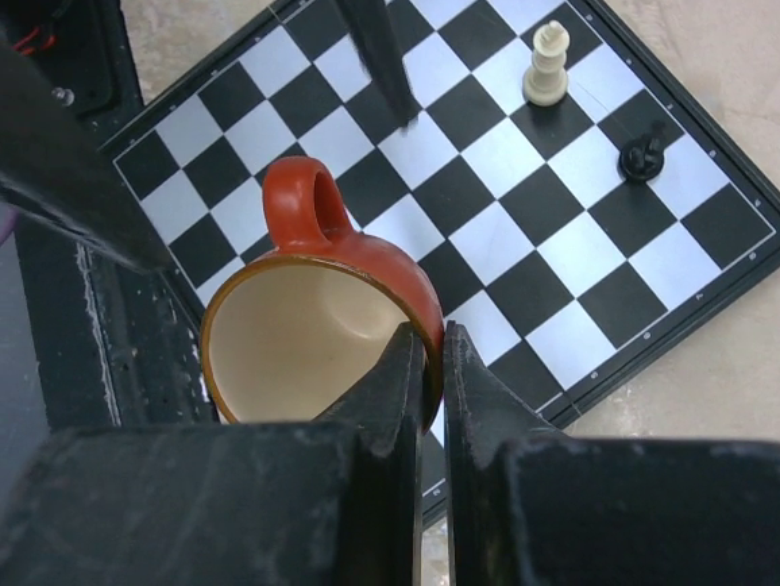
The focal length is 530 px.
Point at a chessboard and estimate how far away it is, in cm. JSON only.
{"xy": [578, 272], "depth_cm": 29.5}
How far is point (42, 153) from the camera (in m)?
0.114
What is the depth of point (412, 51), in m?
0.323
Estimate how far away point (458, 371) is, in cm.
10.3
